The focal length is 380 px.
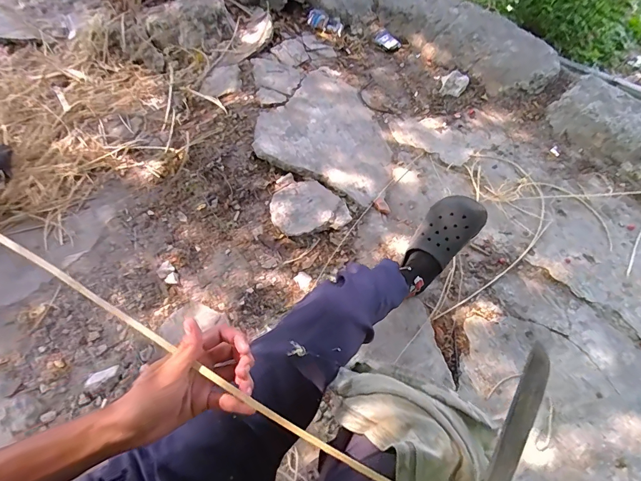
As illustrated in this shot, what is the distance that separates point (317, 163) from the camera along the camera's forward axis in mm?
1191

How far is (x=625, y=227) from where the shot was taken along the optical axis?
44.15 inches

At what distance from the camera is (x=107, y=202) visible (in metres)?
1.256

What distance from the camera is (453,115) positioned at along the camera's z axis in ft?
4.609

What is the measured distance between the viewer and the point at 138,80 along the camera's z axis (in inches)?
59.90

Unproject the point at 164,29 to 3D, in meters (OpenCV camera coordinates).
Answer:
(-0.624, -0.847, 1.520)

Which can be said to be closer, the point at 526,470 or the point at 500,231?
the point at 526,470

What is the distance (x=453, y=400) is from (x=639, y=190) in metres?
1.188

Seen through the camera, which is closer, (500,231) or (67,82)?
(500,231)

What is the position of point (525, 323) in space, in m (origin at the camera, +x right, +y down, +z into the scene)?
(0.517, 0.210, 0.956)

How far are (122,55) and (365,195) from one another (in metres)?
1.235

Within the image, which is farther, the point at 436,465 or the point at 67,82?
the point at 67,82

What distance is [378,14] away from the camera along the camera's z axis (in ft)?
5.414

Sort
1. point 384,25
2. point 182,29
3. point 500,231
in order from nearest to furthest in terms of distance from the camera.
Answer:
point 500,231 → point 182,29 → point 384,25

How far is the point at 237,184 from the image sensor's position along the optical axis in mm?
1176

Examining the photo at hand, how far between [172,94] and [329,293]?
1259 millimetres

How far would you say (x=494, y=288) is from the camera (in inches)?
39.92

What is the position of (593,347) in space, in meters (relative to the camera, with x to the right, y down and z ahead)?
(0.668, 0.260, 0.927)

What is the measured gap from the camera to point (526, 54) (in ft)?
4.833

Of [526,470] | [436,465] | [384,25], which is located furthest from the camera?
[384,25]

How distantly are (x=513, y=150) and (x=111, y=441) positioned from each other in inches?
53.90

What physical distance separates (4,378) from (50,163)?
0.729 meters

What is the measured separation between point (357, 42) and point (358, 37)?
4.0 cm
